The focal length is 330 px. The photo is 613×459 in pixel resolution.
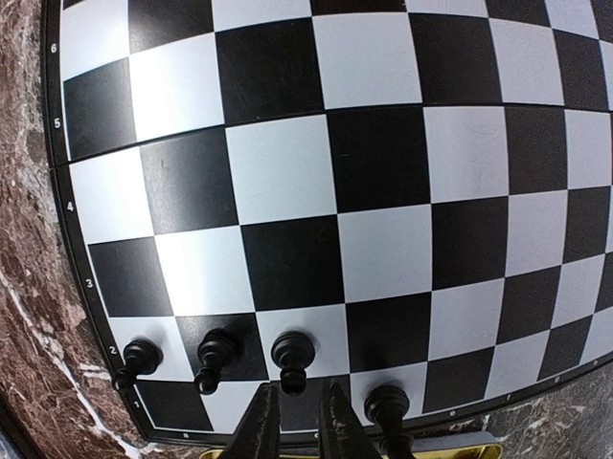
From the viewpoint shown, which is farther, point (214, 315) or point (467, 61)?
point (214, 315)

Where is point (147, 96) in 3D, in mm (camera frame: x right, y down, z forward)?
(-50, -45, 96)

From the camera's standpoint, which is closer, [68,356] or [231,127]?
[231,127]

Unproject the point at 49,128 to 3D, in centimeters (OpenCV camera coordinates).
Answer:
(-9.6, -4.0, 9.8)

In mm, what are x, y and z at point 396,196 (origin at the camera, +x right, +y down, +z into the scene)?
(31, -11, 101)

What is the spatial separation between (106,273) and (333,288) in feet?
0.282

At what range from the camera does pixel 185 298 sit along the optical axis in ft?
0.368

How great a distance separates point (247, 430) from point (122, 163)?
0.092 meters

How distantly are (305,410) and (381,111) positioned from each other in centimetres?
11.8

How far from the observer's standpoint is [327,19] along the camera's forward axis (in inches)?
3.49

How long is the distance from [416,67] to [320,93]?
0.107ft

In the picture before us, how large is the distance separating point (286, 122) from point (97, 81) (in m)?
0.071

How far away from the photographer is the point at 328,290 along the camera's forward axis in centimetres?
11.0

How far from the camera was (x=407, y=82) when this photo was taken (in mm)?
93

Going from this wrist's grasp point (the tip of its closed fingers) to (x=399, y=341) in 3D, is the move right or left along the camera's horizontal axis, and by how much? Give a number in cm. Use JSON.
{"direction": "right", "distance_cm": 3.8}

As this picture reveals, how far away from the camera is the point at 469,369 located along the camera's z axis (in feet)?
0.386

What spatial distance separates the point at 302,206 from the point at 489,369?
4.27 inches

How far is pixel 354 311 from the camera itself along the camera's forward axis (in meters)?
0.111

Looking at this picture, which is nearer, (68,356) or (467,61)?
(467,61)

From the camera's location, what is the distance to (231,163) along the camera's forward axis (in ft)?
0.329

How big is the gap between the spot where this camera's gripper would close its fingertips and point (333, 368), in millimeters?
27

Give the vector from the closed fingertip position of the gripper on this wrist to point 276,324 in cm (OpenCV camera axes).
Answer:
(-0.8, -1.8, 2.0)

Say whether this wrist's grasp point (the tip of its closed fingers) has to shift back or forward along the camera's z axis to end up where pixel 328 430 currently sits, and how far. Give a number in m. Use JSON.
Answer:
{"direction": "back", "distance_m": 0.027}

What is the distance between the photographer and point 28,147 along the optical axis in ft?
0.379

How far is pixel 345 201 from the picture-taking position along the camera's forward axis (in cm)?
10.2
